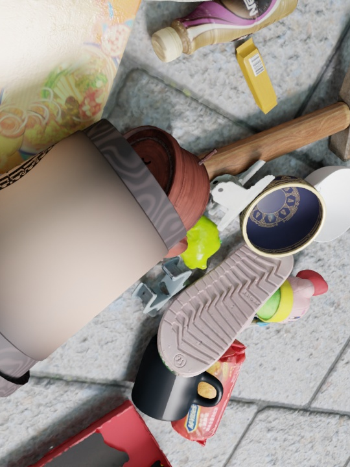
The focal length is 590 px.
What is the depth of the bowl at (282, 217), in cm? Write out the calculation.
Edges: (240, 216), (324, 216)
Physical size across the view ≈ 11.1 cm
Size in pixels = 324 - 240 = 84 px
Depth = focal length · physical size / size in pixels = 590 · 11.1 / 84 = 78.0 cm
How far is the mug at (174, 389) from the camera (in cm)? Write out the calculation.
Edges: (144, 351), (218, 403)
Physical size across the view ≈ 12.5 cm
Size in pixels = √((218 - 144)² + (403 - 351)²) = 90 px
Depth = focal length · physical size / size in pixels = 590 · 12.5 / 90 = 81.9 cm
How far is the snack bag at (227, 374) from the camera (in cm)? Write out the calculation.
Edges: (245, 346), (184, 437)
Physical size across the view ≈ 16.4 cm
Size in pixels = √((245 - 184)² + (437 - 346)²) = 110 px
Depth = focal length · physical size / size in pixels = 590 · 16.4 / 110 = 88.0 cm
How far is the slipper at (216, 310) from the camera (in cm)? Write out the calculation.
Edges: (288, 256), (182, 376)
Physical size across the view ≈ 21.8 cm
Size in pixels = √((288 - 182)² + (376 - 256)²) = 160 px
Depth = focal length · physical size / size in pixels = 590 · 21.8 / 160 = 80.4 cm
